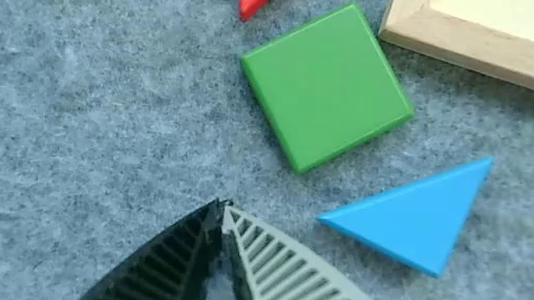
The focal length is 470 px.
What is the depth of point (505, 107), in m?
0.132
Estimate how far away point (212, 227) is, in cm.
11.7
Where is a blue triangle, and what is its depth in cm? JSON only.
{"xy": [413, 221], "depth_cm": 12.3}
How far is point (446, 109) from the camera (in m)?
0.133
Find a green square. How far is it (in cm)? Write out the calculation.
Pixel: (325, 85)
Edges: (267, 116), (385, 57)
Size in the image = √((385 - 267)² + (116 - 57)²) = 132 px
True size ≈ 3.5 cm
Distance = focal length · true size / size in the image = 470 · 3.5 / 132 = 12.5 cm
